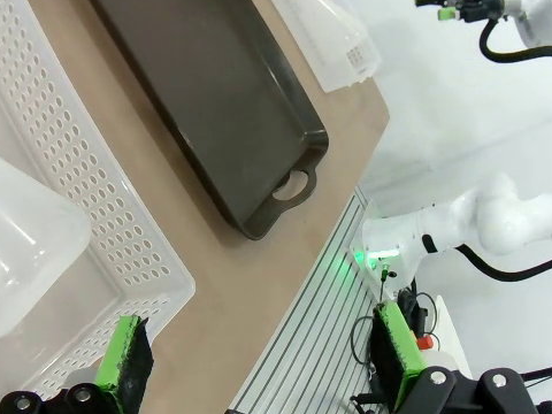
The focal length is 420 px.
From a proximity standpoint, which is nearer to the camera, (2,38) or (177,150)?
(2,38)

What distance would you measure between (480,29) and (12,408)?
1676mm

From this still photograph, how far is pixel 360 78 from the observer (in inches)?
28.32

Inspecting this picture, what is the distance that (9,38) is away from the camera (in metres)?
0.24

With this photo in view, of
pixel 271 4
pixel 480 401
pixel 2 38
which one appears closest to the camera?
pixel 480 401

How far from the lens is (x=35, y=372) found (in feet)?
0.81

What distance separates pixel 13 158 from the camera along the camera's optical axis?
272mm

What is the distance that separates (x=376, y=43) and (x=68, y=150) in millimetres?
1512

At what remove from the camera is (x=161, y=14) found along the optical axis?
1.464ft

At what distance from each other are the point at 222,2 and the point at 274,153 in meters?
0.24

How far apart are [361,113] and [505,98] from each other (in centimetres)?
94.7

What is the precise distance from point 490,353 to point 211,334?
6.248 feet

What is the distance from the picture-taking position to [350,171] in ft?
2.42

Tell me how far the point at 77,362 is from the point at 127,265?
3.34 inches

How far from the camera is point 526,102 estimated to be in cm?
140.6

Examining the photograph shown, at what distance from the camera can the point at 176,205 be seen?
1.314 feet

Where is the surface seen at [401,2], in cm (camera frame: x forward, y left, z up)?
(140.9, -49.3, 77.1)

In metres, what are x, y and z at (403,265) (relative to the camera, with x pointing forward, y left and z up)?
(0.983, -0.312, -0.142)

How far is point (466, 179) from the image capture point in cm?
167.0

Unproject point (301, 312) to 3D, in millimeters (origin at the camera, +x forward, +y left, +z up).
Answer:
(760, -50, -196)

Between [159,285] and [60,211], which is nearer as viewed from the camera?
[60,211]

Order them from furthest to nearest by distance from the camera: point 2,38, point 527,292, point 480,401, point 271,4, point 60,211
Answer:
point 527,292, point 271,4, point 2,38, point 60,211, point 480,401
